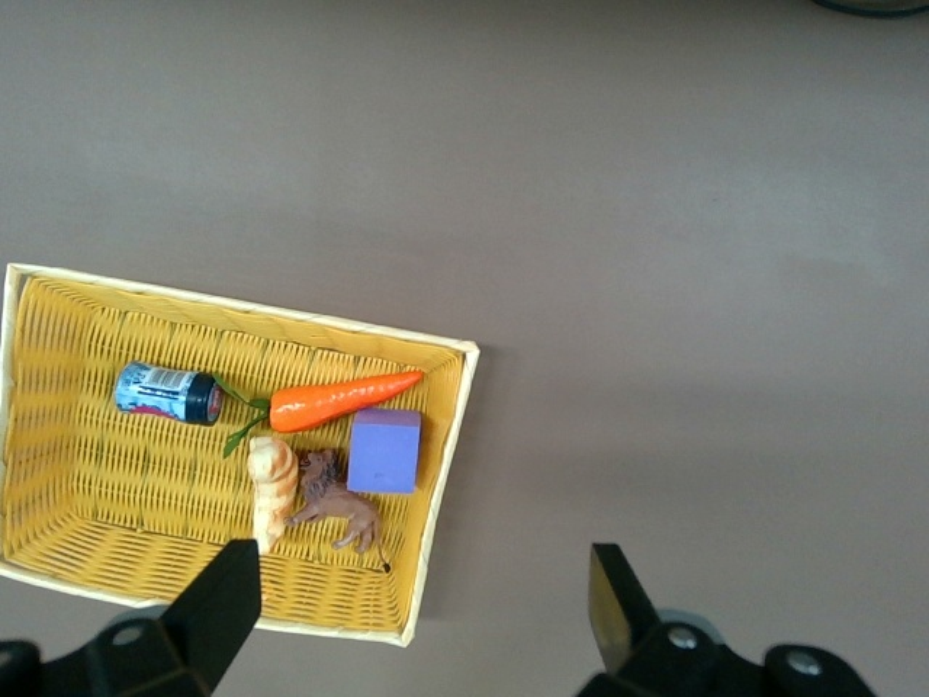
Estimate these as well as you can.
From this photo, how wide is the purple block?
About 2.3 in, judging by the image.
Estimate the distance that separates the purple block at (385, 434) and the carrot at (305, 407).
Looks like 3.2 in.
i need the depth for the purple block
19.4 in or so.
